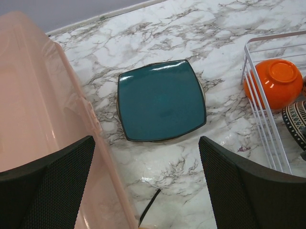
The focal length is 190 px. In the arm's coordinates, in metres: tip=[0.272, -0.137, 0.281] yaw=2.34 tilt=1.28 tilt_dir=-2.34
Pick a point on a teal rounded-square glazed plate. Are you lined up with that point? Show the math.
Teal rounded-square glazed plate: at (162, 100)
Spot straight below the gripper: (166, 175)
Offset right in the image ~ -0.004 m
Offset up in the image ~ 0.156 m
Image right, in the arm's axes = (cos(yaw), sin(yaw)) = (cos(2.34), sin(2.34)) = (-0.696, 0.718)
Image up, in the arm's axes = (-sin(yaw), cos(yaw)) = (-0.718, -0.696)
Move = offset right * image right + offset up * image up = -0.004 * (-0.696, 0.718) + 0.156 * (-0.718, -0.696) = (-0.109, -0.111) m
Target = tip + move = (0.272, -0.137) + (-0.109, -0.111) = (0.163, -0.248) m
Distance to move = sqrt((-0.109)**2 + (-0.111)**2) = 0.156 m
Lined up (within 0.02 m)? 0.156 >= 0.02, so no
